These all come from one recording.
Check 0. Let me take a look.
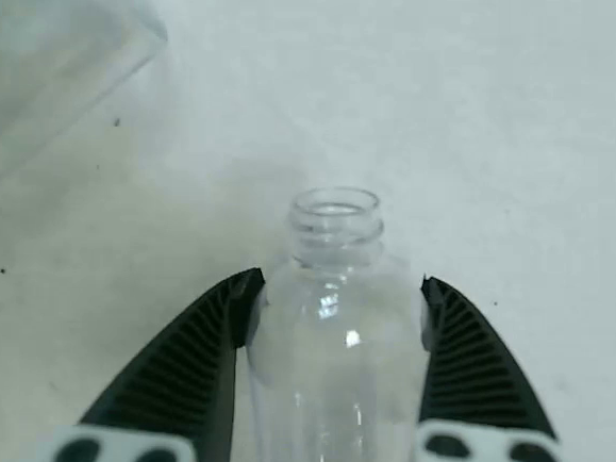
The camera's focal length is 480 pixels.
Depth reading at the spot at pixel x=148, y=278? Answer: about 13.8 centimeters
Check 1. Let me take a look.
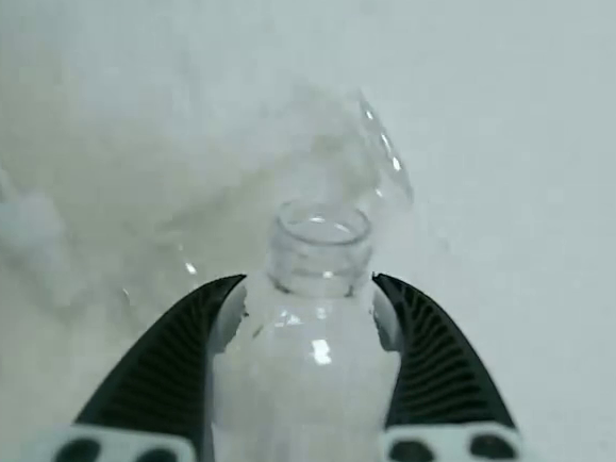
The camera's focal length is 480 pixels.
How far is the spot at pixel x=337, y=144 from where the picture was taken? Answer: about 18.7 centimeters
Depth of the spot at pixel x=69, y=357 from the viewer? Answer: about 19.4 centimeters
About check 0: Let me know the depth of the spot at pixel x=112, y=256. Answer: about 13.8 centimeters
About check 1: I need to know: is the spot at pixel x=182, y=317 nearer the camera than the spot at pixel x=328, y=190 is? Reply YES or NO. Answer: YES
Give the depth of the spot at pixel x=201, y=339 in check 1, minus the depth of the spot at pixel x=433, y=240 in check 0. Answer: -3.2 centimeters
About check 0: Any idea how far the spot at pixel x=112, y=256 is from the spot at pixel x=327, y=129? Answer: about 7.0 centimeters
